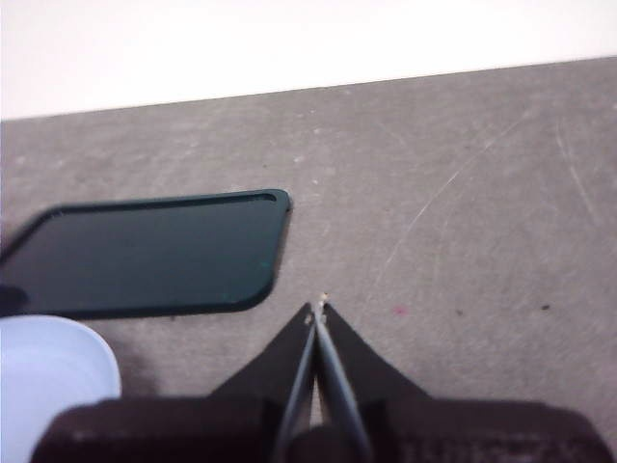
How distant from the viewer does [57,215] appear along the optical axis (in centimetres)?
44.4

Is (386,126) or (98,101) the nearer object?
(386,126)

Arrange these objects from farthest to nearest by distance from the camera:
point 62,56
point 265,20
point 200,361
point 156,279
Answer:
point 62,56 > point 265,20 > point 156,279 > point 200,361

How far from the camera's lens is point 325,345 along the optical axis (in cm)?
10.5

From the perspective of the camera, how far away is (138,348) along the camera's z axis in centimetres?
29.3

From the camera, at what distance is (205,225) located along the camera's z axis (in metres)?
0.40

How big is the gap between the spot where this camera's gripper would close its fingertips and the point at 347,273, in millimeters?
205

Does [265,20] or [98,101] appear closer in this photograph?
[265,20]

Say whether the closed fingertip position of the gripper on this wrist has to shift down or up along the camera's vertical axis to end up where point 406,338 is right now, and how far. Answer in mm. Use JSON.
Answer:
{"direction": "down", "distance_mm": 37}

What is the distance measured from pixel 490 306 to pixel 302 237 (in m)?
0.16

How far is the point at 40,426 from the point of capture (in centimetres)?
25.1

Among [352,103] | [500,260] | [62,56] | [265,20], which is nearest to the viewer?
[500,260]

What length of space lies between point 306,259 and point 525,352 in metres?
0.17

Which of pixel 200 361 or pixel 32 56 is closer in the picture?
pixel 200 361

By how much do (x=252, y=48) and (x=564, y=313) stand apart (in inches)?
24.06

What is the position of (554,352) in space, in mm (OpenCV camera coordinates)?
(135, 69, 248)

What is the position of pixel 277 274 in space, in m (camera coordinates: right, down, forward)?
(-0.030, 0.034, 0.336)

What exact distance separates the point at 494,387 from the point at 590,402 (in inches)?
1.81

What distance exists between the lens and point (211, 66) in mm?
722

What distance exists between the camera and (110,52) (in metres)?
0.72

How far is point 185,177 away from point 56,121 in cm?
40.0

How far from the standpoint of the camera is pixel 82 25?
0.70m

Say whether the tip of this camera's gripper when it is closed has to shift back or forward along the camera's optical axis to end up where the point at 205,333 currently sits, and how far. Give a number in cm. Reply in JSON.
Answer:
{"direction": "forward", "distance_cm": 17.2}

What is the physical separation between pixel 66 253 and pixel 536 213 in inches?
15.82

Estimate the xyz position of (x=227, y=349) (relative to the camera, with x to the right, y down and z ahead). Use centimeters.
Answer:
(-5.7, 7.7, 28.1)

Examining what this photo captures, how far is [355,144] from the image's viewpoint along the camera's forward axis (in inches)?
20.45

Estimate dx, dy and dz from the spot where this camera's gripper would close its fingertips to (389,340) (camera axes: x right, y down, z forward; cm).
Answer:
(4.5, 3.9, 14.7)
